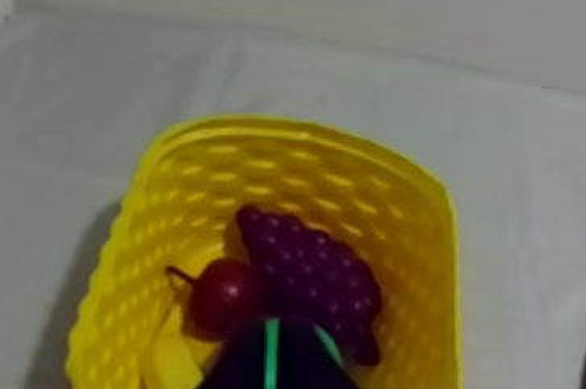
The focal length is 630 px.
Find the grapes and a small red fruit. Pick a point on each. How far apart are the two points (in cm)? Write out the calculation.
Grapes: at (309, 274), depth ≈ 39.9 cm
Small red fruit: at (226, 291), depth ≈ 38.8 cm
Difference in the image plane ≈ 5.4 cm
Depth difference = 39.9 - 38.8 = 1.1 cm
Distance = √(difference in the image plane² + depth difference²) = √(5.4² + 1.1²) = 5.5 cm
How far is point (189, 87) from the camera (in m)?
0.586
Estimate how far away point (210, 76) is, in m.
0.599
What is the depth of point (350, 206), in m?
0.422
